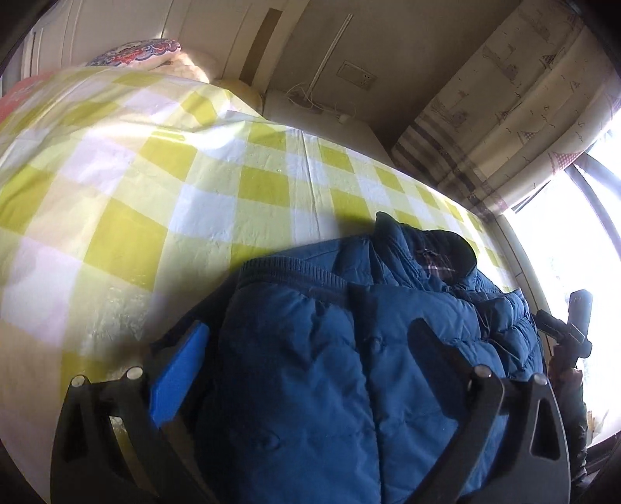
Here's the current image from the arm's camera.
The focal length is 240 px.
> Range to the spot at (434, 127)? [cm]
The spot at (434, 127) sits about 77 cm away.
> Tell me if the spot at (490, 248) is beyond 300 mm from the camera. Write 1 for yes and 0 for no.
1
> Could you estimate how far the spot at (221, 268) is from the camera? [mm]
That's 179 mm.
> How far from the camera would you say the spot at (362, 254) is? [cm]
Approximately 23 cm.
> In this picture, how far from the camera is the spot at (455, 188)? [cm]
Its depth is about 75 cm.
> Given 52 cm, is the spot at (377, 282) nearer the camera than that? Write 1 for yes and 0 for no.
1
